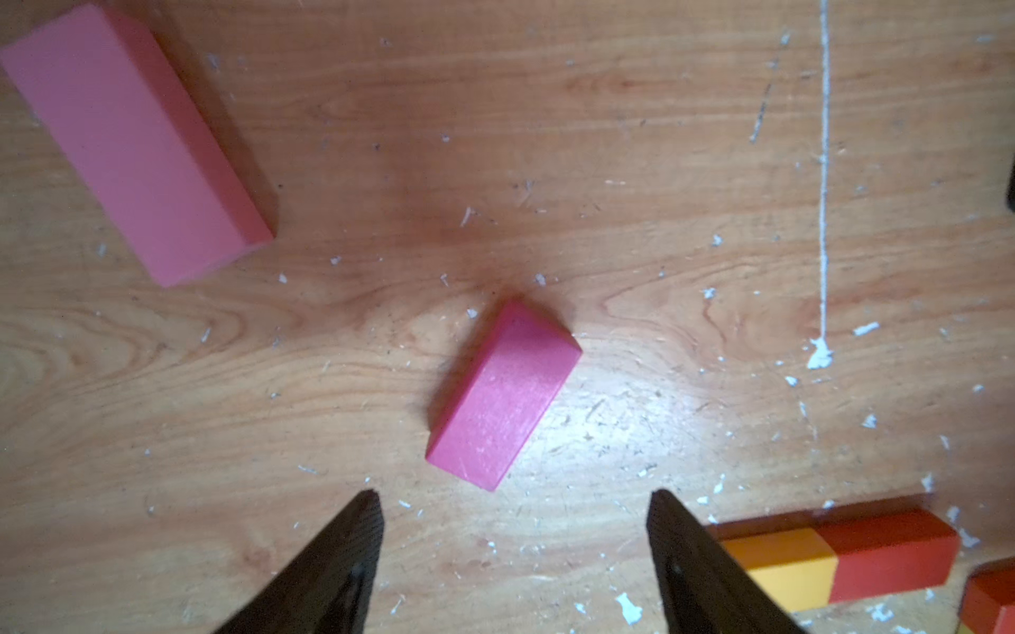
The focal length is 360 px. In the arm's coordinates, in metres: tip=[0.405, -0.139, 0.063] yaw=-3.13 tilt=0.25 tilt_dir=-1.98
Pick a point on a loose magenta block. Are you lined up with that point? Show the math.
Loose magenta block: at (503, 395)
Spot straight below the gripper: (504, 438)
Error right in the picture ~ 0.000 m
Error up in the picture ~ 0.016 m
Picture right, in the arm's axes = (cos(yaw), sin(yaw)) = (cos(-3.13), sin(-3.13)) = (-1.000, -0.012)
Picture up, in the arm's axes = (-sin(yaw), cos(yaw)) = (0.012, -1.000)
Move = error right * picture right + error up * picture up = 0.000 * (-1.000, -0.012) + 0.016 * (0.012, -1.000) = (0.000, -0.016) m
New position = tip + move = (0.405, -0.139) + (0.000, -0.016) = (0.405, -0.155) m
Distance to move = sqrt(0.000**2 + (-0.016)**2) = 0.016 m
Lined up (within 0.02 m)? 0.016 < 0.02, so yes
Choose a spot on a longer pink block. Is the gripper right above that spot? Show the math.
Longer pink block: at (138, 143)
Spot straight below the gripper: (504, 438)
Error right in the picture ~ -0.096 m
Error up in the picture ~ 0.089 m
Picture right, in the arm's axes = (cos(yaw), sin(yaw)) = (cos(-3.13), sin(-3.13)) = (-1.000, -0.012)
Picture up, in the arm's axes = (-sin(yaw), cos(yaw)) = (0.012, -1.000)
Move = error right * picture right + error up * picture up = -0.096 * (-1.000, -0.012) + 0.089 * (0.012, -1.000) = (0.097, -0.088) m
New position = tip + move = (0.405, -0.139) + (0.097, -0.088) = (0.502, -0.227) m
Distance to move = sqrt(0.097**2 + (-0.088)**2) = 0.131 m
Lined up (within 0.02 m)? 0.131 >= 0.02, so no
